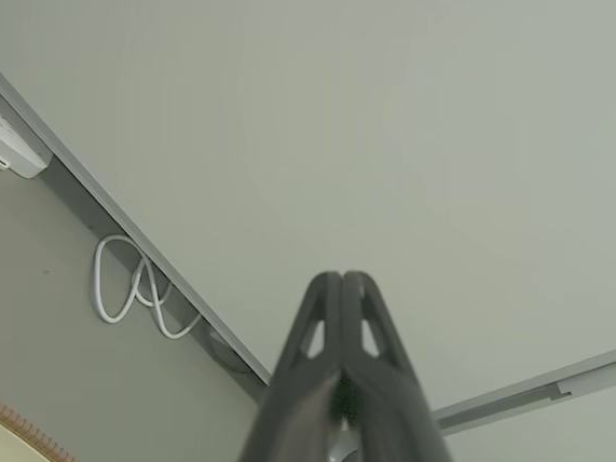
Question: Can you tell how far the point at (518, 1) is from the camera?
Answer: Roughly 56.2 cm.

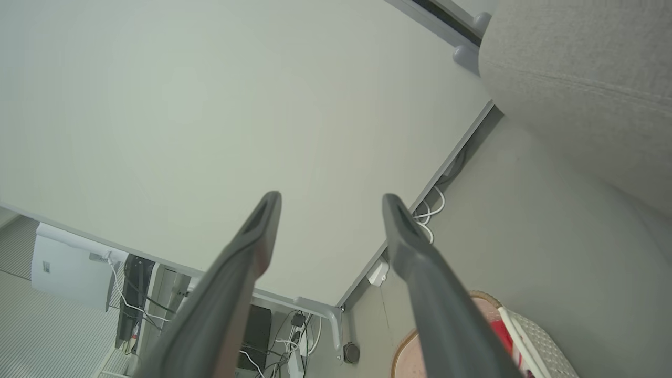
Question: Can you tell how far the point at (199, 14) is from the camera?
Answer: Roughly 54.4 cm.

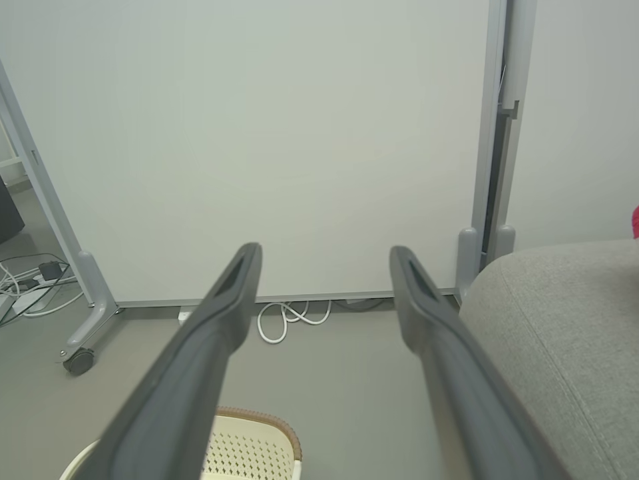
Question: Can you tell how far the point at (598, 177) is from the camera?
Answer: Roughly 62.9 cm.

